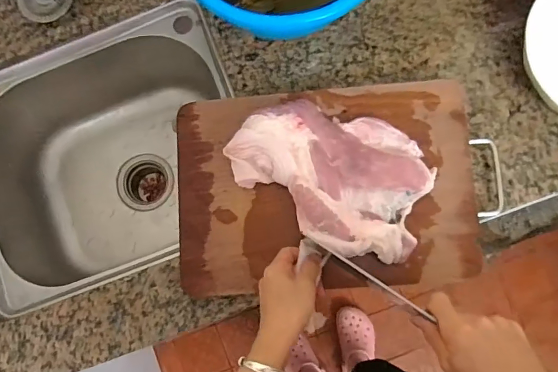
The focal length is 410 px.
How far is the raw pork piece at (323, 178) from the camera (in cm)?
49.5
